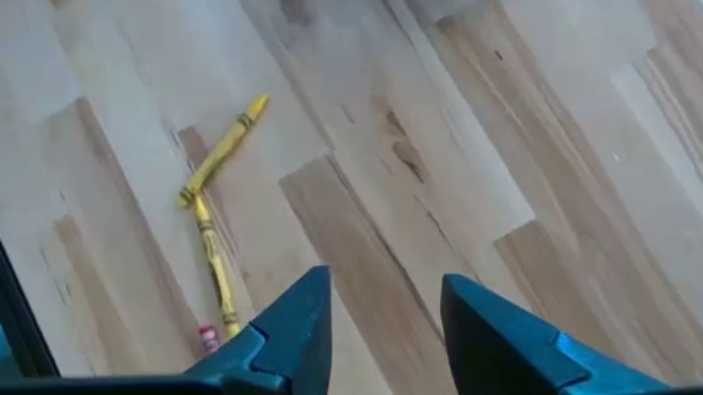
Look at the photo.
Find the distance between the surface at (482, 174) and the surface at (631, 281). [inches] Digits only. 4.4
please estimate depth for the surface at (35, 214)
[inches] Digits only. 12.5
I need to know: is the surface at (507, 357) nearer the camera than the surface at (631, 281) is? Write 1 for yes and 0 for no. 1
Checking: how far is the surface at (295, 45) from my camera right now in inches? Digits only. 12.7
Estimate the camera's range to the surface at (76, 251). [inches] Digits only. 12.3
